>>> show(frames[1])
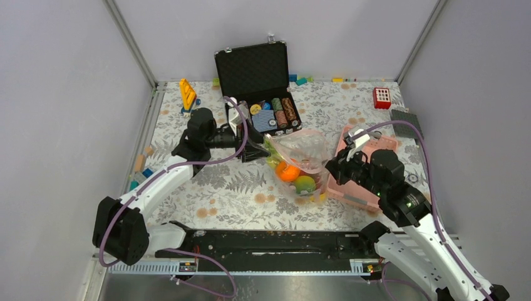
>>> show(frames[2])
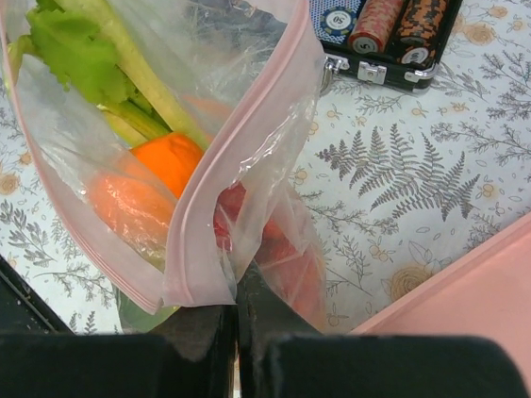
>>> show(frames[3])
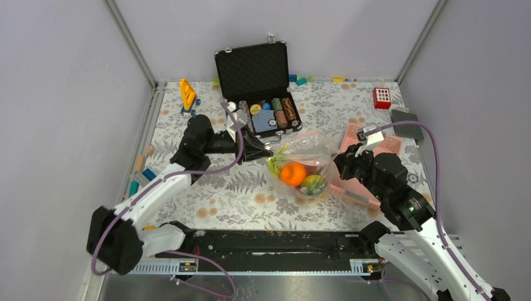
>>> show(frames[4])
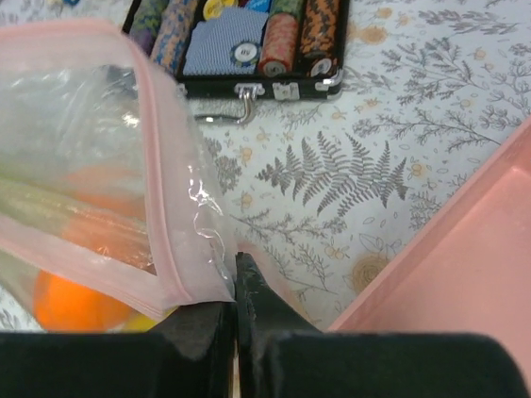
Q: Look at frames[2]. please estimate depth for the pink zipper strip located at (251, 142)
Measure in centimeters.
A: 11.1
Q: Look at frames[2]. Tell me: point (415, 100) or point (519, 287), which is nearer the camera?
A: point (519, 287)
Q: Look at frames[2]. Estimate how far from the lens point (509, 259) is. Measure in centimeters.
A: 36.9
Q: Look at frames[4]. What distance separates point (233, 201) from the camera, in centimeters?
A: 44.7
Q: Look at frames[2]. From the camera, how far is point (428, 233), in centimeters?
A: 39.0
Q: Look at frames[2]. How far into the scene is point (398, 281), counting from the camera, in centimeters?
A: 37.6
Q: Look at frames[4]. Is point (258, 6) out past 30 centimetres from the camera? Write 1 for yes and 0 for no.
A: 1
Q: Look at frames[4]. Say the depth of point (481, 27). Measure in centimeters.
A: 48.6
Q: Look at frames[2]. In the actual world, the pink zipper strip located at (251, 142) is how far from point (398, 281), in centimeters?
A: 30.6
